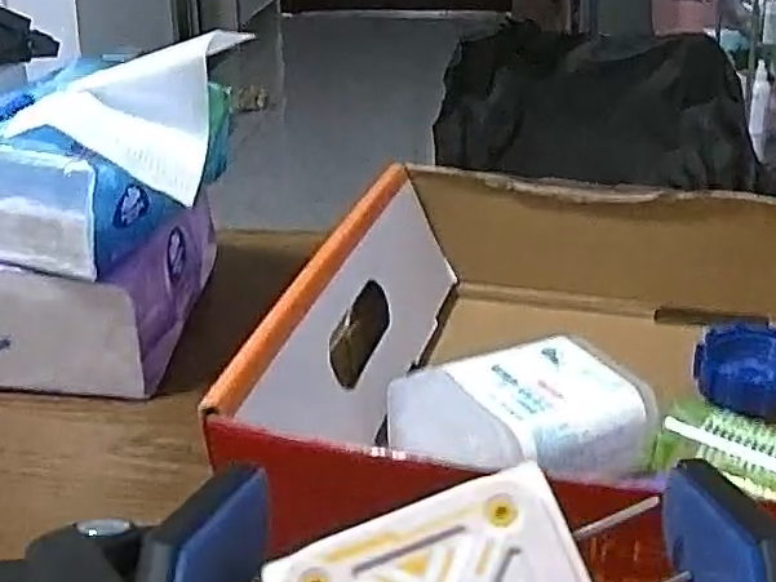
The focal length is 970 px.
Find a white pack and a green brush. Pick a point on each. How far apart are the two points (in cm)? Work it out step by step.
White pack: pixel (522, 416), depth: about 32.8 cm
Green brush: pixel (767, 454), depth: about 32.8 cm
Difference across the image: about 9.0 cm
Depth difference = 32.8 - 32.8 = 0.0 cm
Straight-line distance = sqrt(difference across the image^2 + depth difference^2) = sqrt(9.0^2 + 0.0^2) = 9.0 cm
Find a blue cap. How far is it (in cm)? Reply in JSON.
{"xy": [754, 364], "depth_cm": 40.4}
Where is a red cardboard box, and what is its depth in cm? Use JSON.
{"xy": [606, 506], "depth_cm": 25.9}
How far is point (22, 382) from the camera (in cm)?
40.7
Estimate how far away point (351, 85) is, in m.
3.47
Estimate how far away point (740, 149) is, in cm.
146.0
